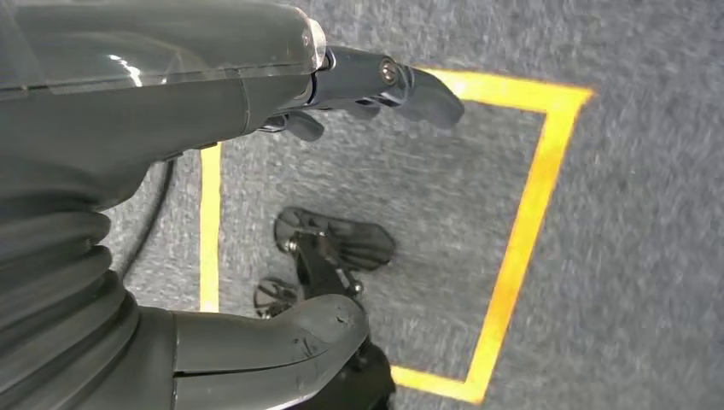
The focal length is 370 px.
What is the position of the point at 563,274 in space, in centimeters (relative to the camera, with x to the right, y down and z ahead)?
(15.9, 5.8, 29.2)

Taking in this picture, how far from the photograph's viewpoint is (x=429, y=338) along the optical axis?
328 millimetres

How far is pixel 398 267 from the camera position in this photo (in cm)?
31.2

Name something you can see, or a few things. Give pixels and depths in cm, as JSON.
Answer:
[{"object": "yellow floor marking", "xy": [522, 222], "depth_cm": 28.1}]

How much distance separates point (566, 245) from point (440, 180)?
0.110 meters

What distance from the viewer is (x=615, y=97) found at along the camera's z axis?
0.248 metres

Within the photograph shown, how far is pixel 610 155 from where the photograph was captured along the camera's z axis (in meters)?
0.259

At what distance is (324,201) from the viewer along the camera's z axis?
30.8 centimetres

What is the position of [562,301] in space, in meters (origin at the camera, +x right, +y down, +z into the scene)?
(0.163, 0.082, 0.299)

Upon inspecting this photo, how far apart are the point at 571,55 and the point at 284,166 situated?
225mm

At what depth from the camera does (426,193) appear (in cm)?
29.3

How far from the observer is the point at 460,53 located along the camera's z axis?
260 mm

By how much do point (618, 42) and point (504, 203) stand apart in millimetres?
129

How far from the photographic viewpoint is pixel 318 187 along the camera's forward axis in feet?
1.004

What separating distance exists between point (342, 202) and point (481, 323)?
0.158 meters
